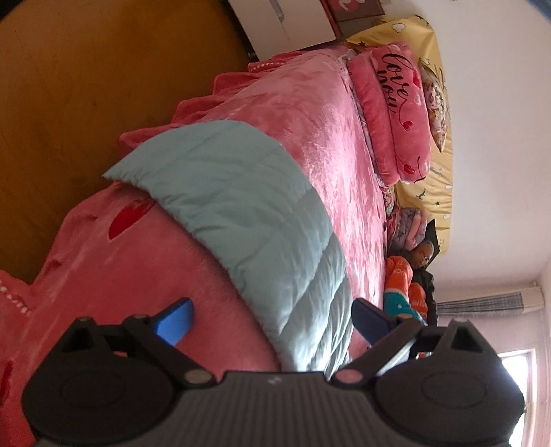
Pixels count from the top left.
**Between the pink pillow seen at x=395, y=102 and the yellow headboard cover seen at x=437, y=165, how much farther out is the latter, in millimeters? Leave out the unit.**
569

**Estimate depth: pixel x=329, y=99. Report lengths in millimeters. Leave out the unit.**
445

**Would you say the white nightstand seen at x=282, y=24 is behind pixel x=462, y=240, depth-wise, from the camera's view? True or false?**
False.

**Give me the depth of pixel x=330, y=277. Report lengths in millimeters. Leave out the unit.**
215

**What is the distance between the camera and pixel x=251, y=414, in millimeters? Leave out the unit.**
47

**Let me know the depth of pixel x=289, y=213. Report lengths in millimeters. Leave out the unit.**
188

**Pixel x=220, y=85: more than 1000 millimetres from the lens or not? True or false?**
False.

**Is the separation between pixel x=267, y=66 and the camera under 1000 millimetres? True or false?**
True.

